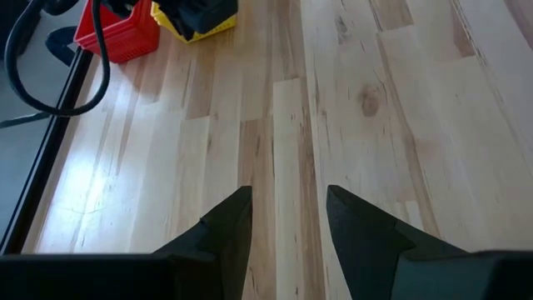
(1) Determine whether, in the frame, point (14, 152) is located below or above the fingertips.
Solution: above
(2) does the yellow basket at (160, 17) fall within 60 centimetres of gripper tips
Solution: yep
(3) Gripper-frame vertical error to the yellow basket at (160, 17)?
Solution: up by 10.7 centimetres
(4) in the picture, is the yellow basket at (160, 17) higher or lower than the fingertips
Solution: higher
